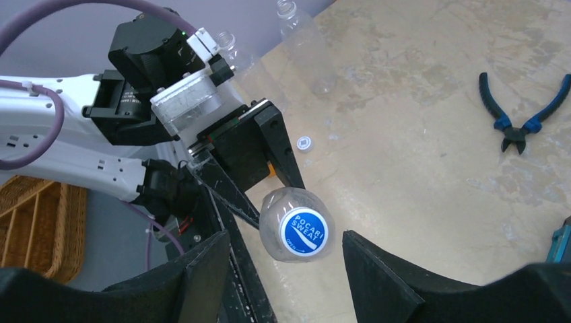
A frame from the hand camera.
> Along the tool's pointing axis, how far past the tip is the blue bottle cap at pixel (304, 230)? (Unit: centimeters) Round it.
2 cm
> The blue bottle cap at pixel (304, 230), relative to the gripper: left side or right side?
right
